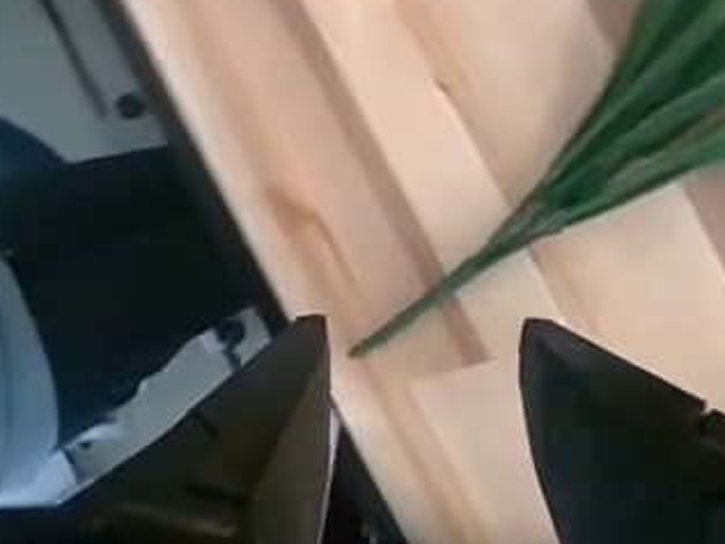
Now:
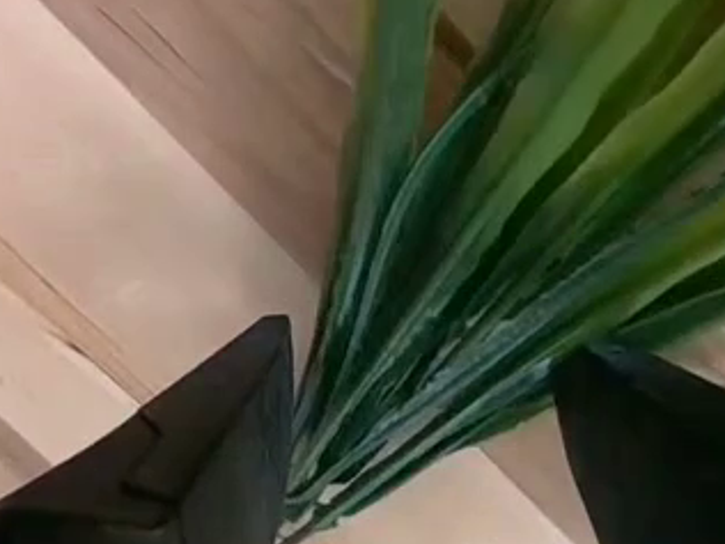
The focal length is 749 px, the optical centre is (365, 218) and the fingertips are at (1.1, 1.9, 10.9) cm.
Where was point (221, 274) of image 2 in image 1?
[553, 45]
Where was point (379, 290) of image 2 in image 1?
[646, 52]
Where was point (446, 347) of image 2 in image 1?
[688, 94]
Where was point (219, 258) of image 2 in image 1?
[555, 34]
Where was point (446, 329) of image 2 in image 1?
[692, 81]
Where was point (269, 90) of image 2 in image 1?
out of view
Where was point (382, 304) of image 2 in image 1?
[644, 61]
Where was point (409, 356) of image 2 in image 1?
[649, 96]
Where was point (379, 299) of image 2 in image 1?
[644, 58]
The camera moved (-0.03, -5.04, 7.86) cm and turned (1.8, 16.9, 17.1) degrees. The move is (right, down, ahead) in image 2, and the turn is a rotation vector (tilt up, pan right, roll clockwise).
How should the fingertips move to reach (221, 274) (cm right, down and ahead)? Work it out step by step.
In image 1: (553, 45)
Lens distortion: small
Without the rotation = (553, 45) rotated by (-1.8, -16.9, -17.1) degrees = (277, 59)
Parallax in y = 59 - 274 = -215 px
Pixels from centre = 59 - 218 = -159 px
Depth = (focal length * move down - pixels from centre * move ahead) / parallax = (749 * (-5.04) - (-159) * 7.86) / (-215) = (-3774.96 - (-1249.74)) / (-215) = -2525.22 / (-215) = 11.7 cm
Right of the camera = (x - centre x) * depth / focal length = (221 - 365) * 11.7 / 749 = -2.2 cm
Down from the camera = (y - centre y) * depth / focal length = (274 - 218) * 11.7 / 749 = 0.9 cm
From the fingertips = (right, down, depth) - fingertips = (-2.2, 0.9, 11.7) - (1.1, 1.9, 10.9) = (-3.3, -1.0, 0.8) cm
Between the fingers? maybe
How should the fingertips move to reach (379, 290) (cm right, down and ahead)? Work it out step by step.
In image 1: (646, 52)
Lens distortion: small
Without the rotation = (646, 52) rotated by (-1.8, -16.9, -17.1) degrees = (362, 45)
Parallax in y = 45 - 290 = -245 px
Pixels from centre = 45 - 218 = -173 px
Depth = (focal length * move down - pixels from centre * move ahead) / parallax = (749 * (-5.04) - (-173) * 7.86) / (-245) = (-3774.96 - (-1359.78)) / (-245) = -2415.18 / (-245) = 9.9 cm
Right of the camera = (x - centre x) * depth / focal length = (379 - 365) * 9.9 / 749 = 0.2 cm
Down from the camera = (y - centre y) * depth / focal length = (290 - 218) * 9.9 / 749 = 1.0 cm
From the fingertips = (right, down, depth) - fingertips = (0.2, 1.0, 9.9) - (1.1, 1.9, 10.9) = (-0.9, -0.9, -1.0) cm
Between the fingers? maybe
